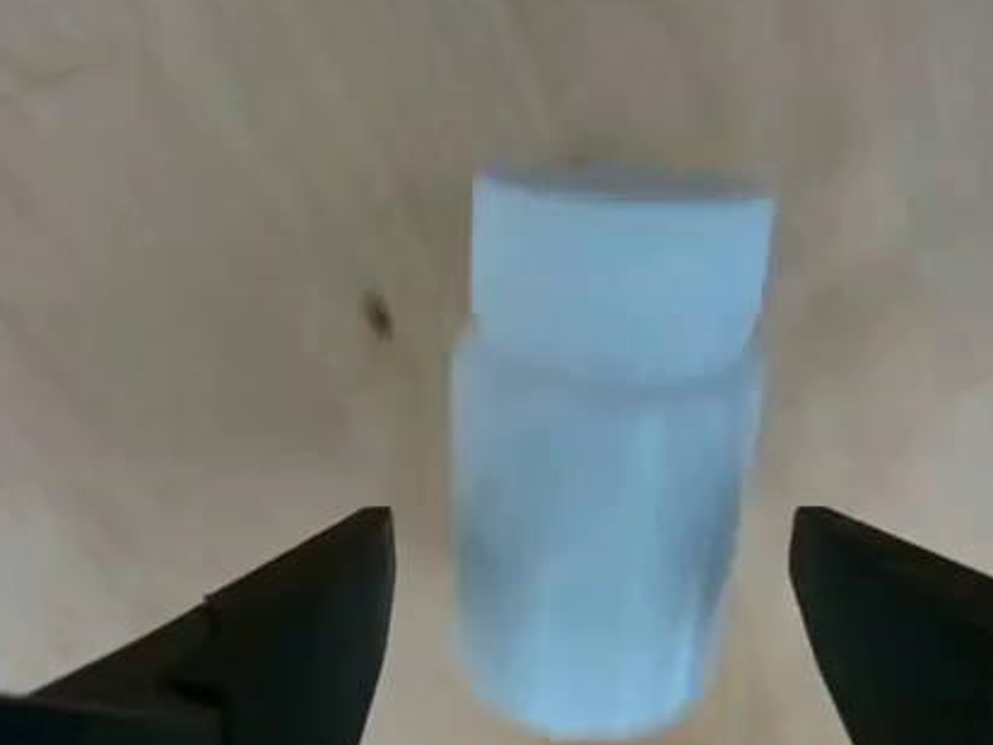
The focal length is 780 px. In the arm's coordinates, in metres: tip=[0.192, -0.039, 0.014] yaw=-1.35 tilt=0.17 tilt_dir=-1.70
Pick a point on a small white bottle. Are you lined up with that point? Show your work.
Small white bottle: at (608, 476)
Spot straight below the gripper: (590, 536)
Error right in the image ≈ 0.001 m
Error up in the image ≈ 0.013 m
Image right, in the arm's axes = (cos(yaw), sin(yaw)) = (cos(-1.35), sin(-1.35)) = (0.219, -0.976)
Image up, in the arm's axes = (-sin(yaw), cos(yaw)) = (0.976, 0.219)
Move = error right × image right + error up × image up = 0.001 × (0.219, -0.976) + 0.013 × (0.976, 0.219) = (0.013, 0.002) m
New position = tip + move = (0.192, -0.039) + (0.013, 0.002) = (0.205, -0.037) m
Distance to move = √(0.013² + 0.002²) = 0.013 m
Lined up (within 0.02 m)? 0.013 < 0.02, so yes
